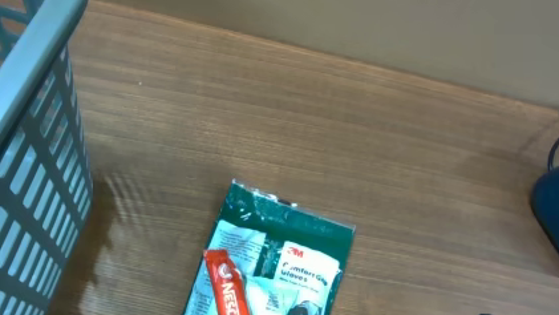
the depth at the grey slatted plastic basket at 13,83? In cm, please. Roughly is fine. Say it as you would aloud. seventeen centimetres
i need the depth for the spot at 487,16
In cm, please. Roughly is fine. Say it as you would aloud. fifty centimetres
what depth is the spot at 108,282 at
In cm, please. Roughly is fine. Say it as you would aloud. thirty-nine centimetres
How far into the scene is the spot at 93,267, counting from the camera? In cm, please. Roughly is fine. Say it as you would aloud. forty centimetres
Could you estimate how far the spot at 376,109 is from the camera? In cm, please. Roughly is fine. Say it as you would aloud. fifty-five centimetres
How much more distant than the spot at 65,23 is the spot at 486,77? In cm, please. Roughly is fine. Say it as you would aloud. thirty-eight centimetres
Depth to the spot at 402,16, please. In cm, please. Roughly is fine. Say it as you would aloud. fifty-one centimetres
